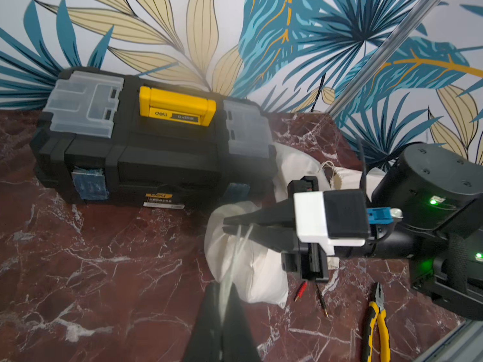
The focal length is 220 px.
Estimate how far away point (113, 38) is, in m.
0.453
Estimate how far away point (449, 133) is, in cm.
61.7
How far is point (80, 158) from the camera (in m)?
0.320
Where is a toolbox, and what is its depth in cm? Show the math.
Location: (134, 141)
Endpoints: (35, 133), (272, 145)
Size in pixels = √((272 − 35)² + (145 − 133)²) = 237 px
Actual size ≈ 38.5 cm
Depth = focal length × actual size ÷ size in pixels = 220 × 38.5 ÷ 237 = 35.7 cm
